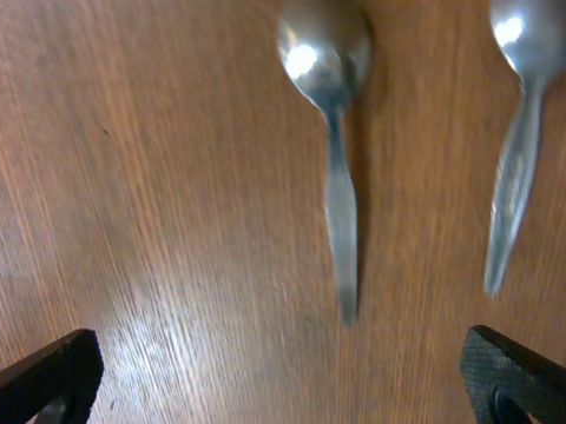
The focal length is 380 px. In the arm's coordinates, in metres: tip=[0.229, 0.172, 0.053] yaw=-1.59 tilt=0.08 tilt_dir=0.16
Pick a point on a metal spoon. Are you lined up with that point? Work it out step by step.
Metal spoon: pixel (544, 28)
Going straight down, the gripper lands at: (285, 236)
Gap right in the image ≈ 0.080 m
Gap up in the image ≈ 0.078 m
Image right, in the arm's axes = (cos(yaw), sin(yaw)) = (cos(-1.59), sin(-1.59)) = (-0.019, -1.000)
Image up, in the arm's axes = (-sin(yaw), cos(yaw)) = (1.000, -0.019)
Move = gap right * image right + gap up * image up = 0.080 * (-0.019, -1.000) + 0.078 * (1.000, -0.019) = (0.076, -0.081) m
Goal = tip + move = (0.229, 0.172) + (0.076, -0.081) = (0.305, 0.091) m
Length of the move = sqrt(0.076^2 + (-0.081)^2) = 0.111 m
Lined up (within 0.02 m)? 0.111 >= 0.02, so no
